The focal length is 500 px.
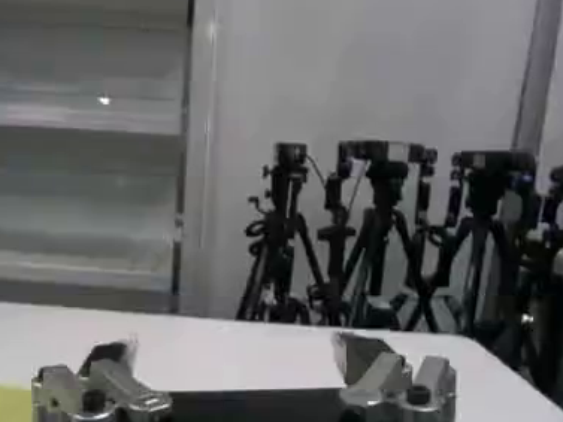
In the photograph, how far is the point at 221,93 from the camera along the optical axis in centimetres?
166.4

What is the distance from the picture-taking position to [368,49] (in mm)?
1712

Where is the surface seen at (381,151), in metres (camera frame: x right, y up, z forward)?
(0.251, 0.150, 1.313)

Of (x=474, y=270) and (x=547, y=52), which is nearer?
(x=474, y=270)

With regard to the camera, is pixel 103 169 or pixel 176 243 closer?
pixel 176 243

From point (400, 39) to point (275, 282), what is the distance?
39.35 inches

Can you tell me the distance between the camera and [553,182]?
1.539 meters

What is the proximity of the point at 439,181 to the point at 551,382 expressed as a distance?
71.4 cm

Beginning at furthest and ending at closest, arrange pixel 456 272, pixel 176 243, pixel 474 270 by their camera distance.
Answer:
pixel 456 272, pixel 474 270, pixel 176 243

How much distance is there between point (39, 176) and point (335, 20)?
1.074 metres

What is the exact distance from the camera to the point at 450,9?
1723 mm

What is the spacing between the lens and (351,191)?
5.305 feet

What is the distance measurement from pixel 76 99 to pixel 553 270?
1465 mm

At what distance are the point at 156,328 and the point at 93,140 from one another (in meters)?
0.981

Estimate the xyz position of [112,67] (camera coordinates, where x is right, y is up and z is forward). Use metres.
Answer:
(-0.513, 0.434, 1.481)

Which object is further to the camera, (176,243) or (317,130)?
(317,130)

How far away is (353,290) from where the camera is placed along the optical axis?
1.338 meters

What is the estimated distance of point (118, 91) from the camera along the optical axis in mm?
1492

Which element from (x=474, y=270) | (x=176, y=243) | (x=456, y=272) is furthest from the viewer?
(x=456, y=272)

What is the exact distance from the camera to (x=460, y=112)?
1.770m

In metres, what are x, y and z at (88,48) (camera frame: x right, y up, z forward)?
(-0.583, 0.490, 1.468)

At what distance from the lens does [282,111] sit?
170.0 cm

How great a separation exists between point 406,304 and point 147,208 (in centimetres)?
82.7
